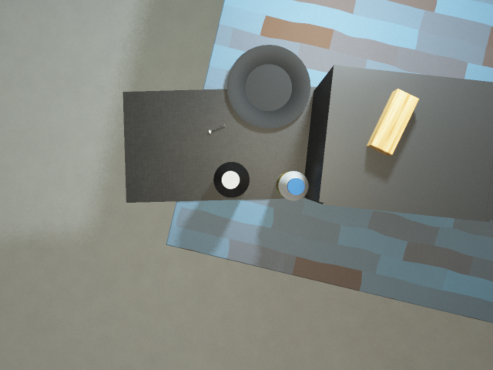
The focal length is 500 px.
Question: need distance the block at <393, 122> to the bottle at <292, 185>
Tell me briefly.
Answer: Just about 20.9 cm.

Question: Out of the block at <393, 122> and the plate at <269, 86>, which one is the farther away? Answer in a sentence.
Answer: The plate is further.

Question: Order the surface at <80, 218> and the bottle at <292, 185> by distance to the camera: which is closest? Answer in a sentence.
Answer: The bottle at <292, 185> is in front.

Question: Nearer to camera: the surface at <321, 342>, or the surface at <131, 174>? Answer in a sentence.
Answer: The surface at <131, 174> is in front.

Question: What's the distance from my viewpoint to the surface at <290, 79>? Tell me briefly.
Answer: 102.6 cm, roughly.

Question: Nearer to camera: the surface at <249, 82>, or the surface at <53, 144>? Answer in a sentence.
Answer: Pretty sure it's the surface at <249, 82>.

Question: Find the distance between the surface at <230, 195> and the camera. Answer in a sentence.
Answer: It's roughly 90.5 cm from the lens.

